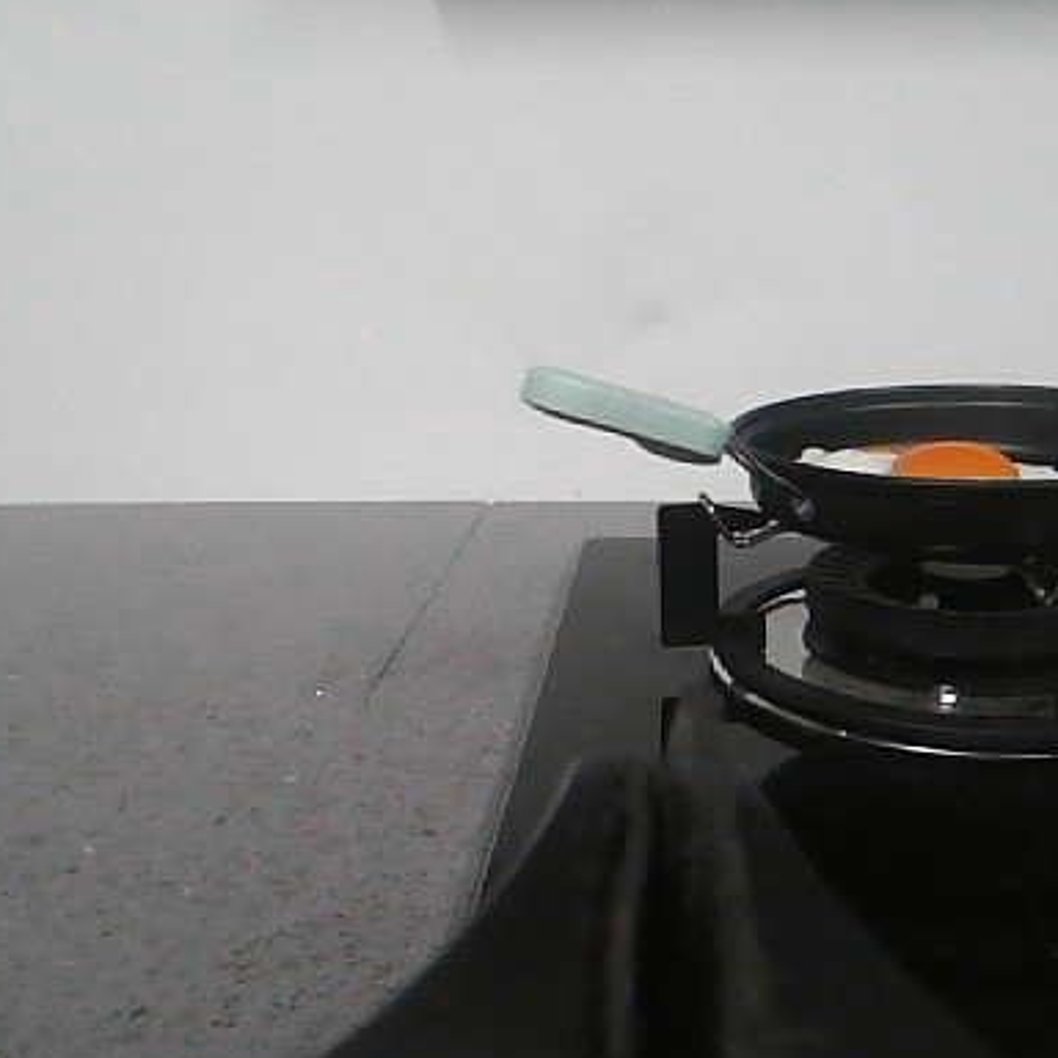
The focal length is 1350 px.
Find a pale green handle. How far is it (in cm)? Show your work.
Position in the image: (621, 411)
Edges: (521, 385), (724, 446)
Span in the image = √((724 − 521)² + (446 − 385)²) = 212 px
True span ≈ 6.3 cm
Depth = focal length × true span ÷ span in the image = 1350 × 6.3 ÷ 212 = 40.1 cm
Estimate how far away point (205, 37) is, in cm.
67.6
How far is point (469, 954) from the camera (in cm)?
8.6
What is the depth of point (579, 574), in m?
0.598
